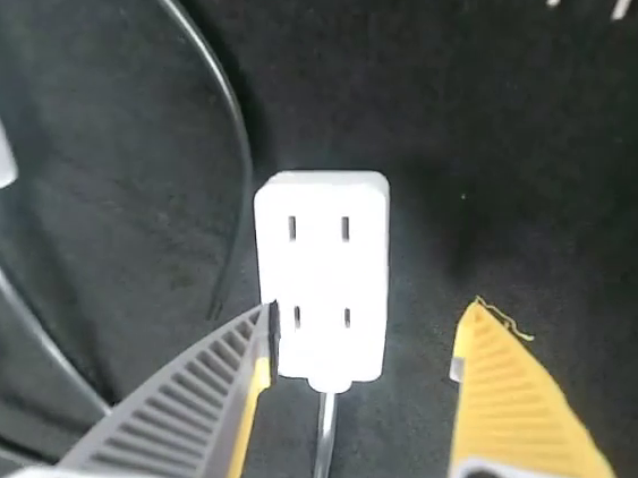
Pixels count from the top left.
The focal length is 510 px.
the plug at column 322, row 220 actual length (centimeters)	6.0
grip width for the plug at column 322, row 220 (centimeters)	3.3
